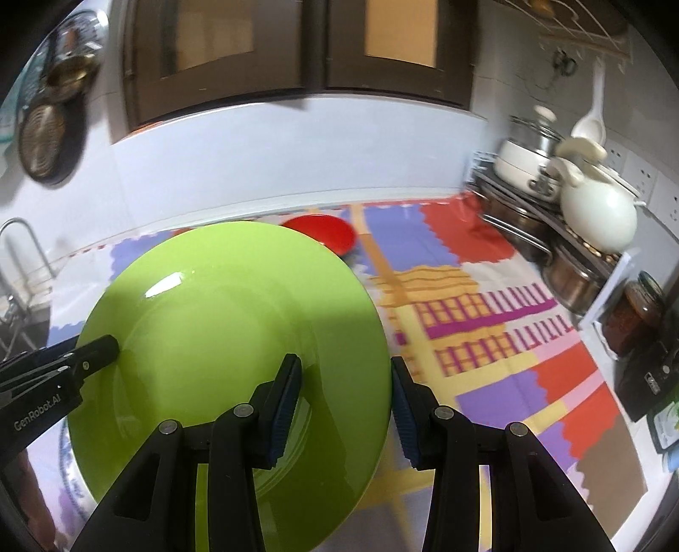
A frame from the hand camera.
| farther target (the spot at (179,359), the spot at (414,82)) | the spot at (414,82) |
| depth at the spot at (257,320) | 14 cm |
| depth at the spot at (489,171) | 45 cm |
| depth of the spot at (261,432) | 7 cm |
